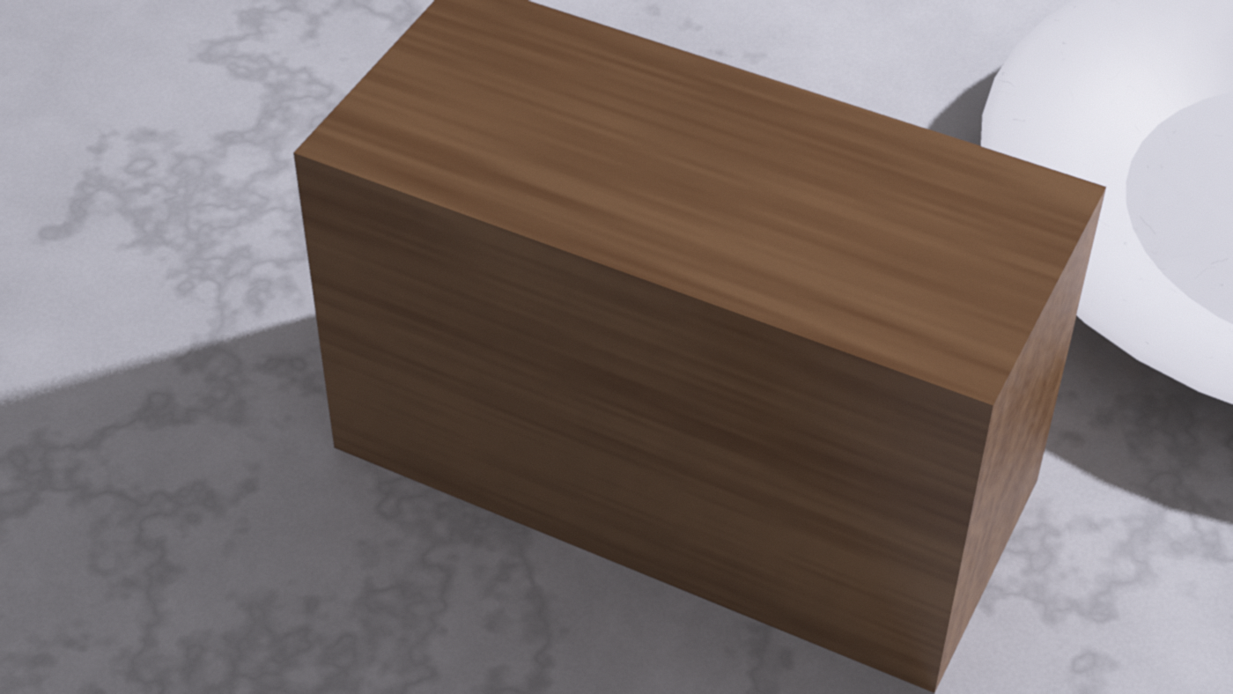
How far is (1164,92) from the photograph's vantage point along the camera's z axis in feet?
1.739

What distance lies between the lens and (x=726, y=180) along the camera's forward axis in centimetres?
39.1

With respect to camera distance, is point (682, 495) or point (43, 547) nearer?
point (682, 495)

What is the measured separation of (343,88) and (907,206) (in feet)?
0.655

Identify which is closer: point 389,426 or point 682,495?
point 682,495

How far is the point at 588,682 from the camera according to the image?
1.364 ft

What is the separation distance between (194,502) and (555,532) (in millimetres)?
77

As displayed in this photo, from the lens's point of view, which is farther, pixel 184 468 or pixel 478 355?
pixel 184 468

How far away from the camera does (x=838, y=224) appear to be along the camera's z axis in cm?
38.3

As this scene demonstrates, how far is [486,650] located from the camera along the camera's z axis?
421mm

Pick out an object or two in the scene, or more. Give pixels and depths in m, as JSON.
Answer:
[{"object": "block", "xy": [694, 319], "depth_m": 0.374}]

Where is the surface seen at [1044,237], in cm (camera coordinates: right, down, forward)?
(7.7, -2.0, 38.1)

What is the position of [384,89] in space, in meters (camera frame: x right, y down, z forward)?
(-0.045, -0.050, 0.408)

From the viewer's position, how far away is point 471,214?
15.12 inches

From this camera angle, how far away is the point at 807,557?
0.405m

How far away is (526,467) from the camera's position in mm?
428

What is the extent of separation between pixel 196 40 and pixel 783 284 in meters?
0.237

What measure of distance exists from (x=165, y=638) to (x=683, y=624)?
0.103 m
